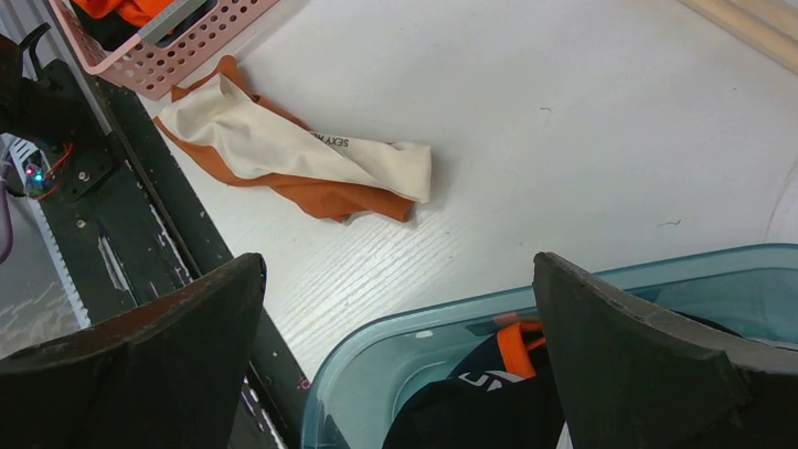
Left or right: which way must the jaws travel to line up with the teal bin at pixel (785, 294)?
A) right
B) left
A) right
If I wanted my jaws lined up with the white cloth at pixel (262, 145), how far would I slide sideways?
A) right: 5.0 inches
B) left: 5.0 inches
B) left: 5.0 inches
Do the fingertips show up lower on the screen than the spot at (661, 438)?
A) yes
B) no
B) no
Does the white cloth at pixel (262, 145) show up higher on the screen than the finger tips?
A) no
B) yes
B) yes
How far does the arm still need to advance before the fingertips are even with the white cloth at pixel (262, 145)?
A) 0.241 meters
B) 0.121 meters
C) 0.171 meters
A) 0.241 meters
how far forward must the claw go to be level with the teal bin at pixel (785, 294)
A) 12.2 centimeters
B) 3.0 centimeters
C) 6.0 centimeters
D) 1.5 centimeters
C) 6.0 centimeters
